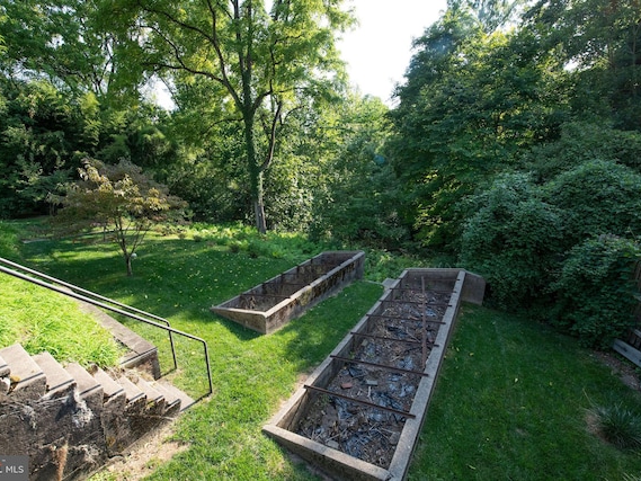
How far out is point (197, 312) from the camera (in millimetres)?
5658

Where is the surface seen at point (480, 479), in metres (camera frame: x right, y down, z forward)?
(1.55, 2.33, 2.91)

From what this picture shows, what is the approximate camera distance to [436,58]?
14.7 m

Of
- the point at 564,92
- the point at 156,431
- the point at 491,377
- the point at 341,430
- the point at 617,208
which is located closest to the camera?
the point at 156,431

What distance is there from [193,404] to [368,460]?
211 centimetres

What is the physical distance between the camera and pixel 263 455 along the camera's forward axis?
290 centimetres

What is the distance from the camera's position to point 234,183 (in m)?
16.0

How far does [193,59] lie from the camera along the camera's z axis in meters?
11.3

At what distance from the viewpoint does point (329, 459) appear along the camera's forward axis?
2.79 meters

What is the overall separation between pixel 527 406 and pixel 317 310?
3.80m

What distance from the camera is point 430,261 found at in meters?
10.5

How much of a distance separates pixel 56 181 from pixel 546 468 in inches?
677

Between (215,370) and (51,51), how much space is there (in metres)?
21.8

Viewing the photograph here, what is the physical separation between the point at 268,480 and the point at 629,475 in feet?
11.4

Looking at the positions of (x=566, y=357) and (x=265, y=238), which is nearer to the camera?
(x=566, y=357)

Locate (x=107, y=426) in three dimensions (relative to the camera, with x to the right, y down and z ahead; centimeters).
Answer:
(-192, 168, 257)

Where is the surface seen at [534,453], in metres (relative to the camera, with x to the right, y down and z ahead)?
(2.28, 2.28, 3.21)

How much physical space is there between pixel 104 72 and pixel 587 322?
86.1ft

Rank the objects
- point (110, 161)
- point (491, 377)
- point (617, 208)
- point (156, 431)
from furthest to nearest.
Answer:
point (110, 161) → point (617, 208) → point (491, 377) → point (156, 431)

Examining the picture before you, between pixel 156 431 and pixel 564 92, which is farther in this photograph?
pixel 564 92

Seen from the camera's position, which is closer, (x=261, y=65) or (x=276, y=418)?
(x=276, y=418)

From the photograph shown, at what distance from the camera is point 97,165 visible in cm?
637

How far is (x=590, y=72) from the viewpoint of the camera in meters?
9.92
